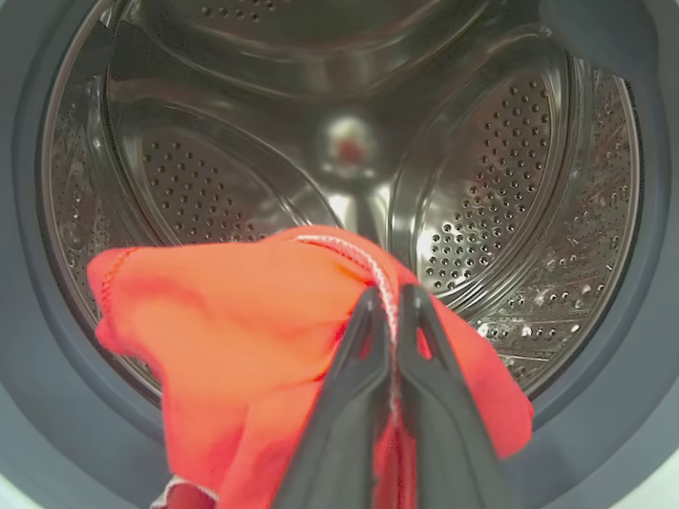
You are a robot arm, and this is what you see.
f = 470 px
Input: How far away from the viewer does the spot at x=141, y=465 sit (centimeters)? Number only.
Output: 21.9
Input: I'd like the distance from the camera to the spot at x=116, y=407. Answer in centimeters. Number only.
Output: 23.0
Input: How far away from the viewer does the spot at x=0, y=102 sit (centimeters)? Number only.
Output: 15.8
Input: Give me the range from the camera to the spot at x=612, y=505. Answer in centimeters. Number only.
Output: 18.8
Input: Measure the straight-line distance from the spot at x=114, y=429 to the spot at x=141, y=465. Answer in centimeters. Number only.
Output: 2.0
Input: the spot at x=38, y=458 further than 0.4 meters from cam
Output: No.
